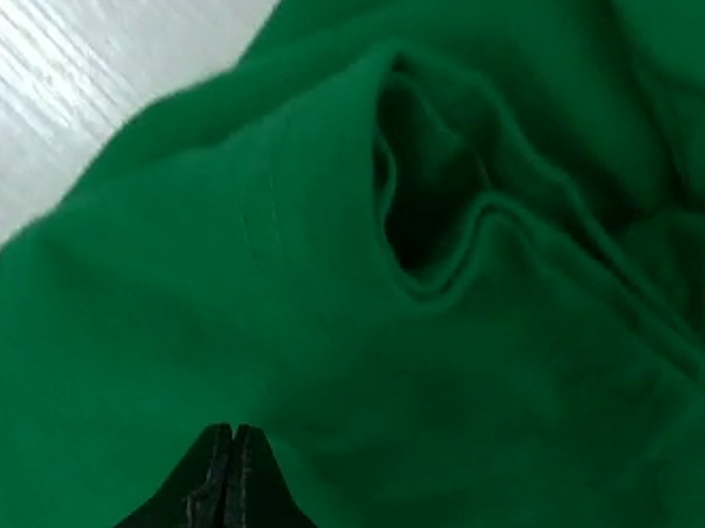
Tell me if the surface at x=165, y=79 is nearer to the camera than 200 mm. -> yes
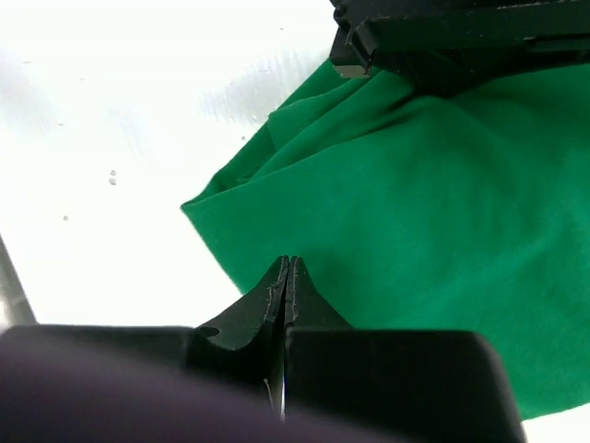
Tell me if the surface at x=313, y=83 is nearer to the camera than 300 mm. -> yes
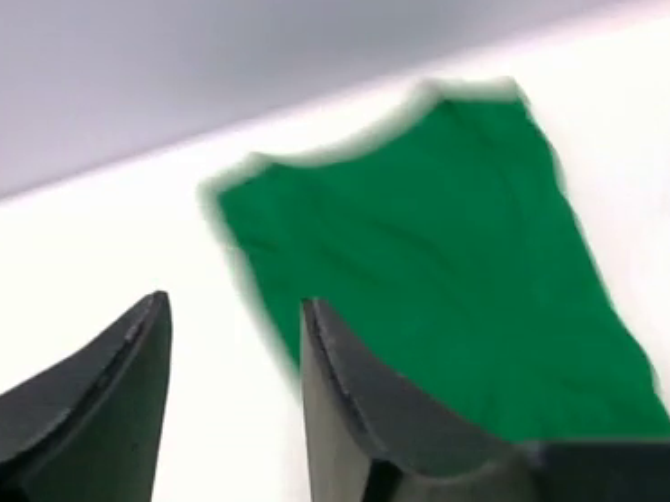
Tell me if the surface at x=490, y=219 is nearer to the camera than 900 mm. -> yes
